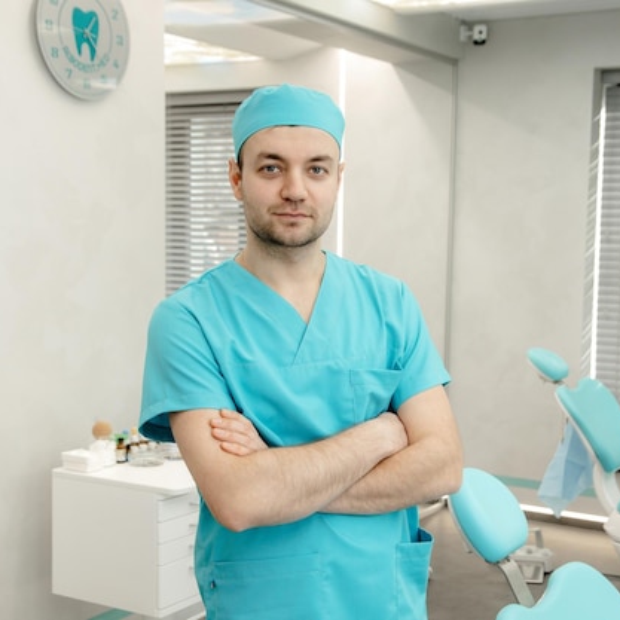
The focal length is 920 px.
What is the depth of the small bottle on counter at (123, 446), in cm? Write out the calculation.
Opposite edges: (122, 431), (122, 462)
True size ~ 10.3 cm
Size in pixels = 462 - 431 = 31 px
Depth = focal length * true size / size in pixels = 920 * 10.3 / 31 = 305.7 cm
